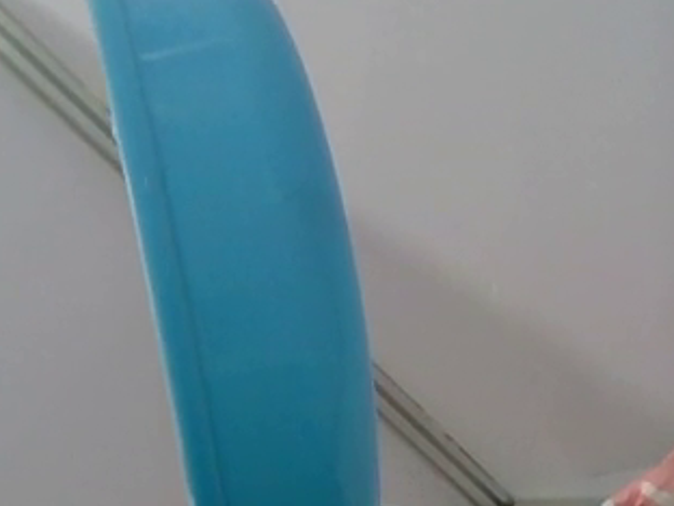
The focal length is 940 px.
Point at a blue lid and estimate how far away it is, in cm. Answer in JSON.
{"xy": [223, 145], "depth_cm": 8.5}
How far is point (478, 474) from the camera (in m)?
1.066
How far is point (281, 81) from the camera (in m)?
0.088
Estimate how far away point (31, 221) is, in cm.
88.9
